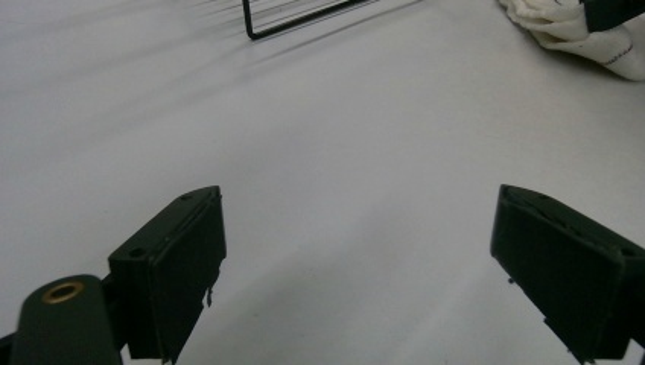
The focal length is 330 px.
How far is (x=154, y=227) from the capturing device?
7.3 cm

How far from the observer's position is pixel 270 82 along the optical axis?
21.2cm

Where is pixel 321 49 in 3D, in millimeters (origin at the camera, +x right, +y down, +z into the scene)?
(-1, -97, 240)

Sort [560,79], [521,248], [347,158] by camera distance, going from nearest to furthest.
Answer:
[521,248] → [347,158] → [560,79]

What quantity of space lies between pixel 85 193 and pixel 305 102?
4.89 inches

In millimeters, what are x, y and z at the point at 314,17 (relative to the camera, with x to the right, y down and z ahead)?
(-7, -134, 267)

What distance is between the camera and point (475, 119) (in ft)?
0.672

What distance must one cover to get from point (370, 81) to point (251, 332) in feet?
0.551

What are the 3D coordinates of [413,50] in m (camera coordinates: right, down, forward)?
(0.068, -0.099, 0.247)

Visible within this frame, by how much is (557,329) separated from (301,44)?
226 millimetres

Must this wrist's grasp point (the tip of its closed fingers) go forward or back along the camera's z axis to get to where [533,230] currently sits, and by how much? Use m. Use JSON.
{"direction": "back", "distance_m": 0.035}

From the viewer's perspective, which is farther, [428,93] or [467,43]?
[467,43]

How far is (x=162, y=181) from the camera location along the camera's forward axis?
160mm

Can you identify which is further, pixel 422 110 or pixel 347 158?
pixel 422 110

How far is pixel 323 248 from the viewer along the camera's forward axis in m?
0.145

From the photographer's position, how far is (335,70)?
22.5 cm

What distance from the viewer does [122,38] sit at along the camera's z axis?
232 millimetres

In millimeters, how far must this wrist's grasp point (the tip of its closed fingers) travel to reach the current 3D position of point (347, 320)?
48

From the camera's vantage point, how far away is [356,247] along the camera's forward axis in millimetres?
147

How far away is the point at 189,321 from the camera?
0.245ft

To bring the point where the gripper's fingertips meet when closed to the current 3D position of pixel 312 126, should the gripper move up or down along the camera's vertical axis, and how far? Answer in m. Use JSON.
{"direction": "up", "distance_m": 0.040}

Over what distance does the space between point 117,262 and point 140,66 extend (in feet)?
0.640

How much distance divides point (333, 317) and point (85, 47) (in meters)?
0.238

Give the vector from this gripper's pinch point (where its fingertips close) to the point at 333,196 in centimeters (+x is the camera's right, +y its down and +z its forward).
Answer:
(-0.4, -0.1, 4.8)

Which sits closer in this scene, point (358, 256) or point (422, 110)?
point (358, 256)

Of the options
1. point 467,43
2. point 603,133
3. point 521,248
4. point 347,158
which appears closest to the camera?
point 521,248

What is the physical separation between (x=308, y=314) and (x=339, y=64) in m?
0.169
